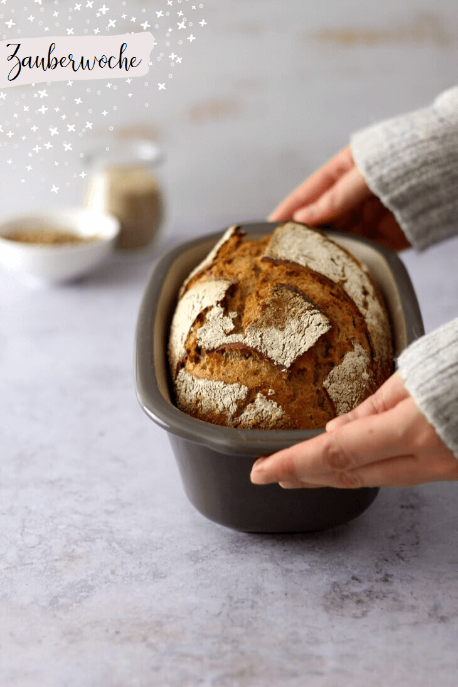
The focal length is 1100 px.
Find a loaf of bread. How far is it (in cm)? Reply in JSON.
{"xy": [277, 333], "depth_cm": 70.7}
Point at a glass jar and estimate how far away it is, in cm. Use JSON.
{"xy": [128, 190], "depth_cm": 109.4}
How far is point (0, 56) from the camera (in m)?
1.058
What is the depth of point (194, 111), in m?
1.196
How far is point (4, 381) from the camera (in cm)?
91.1
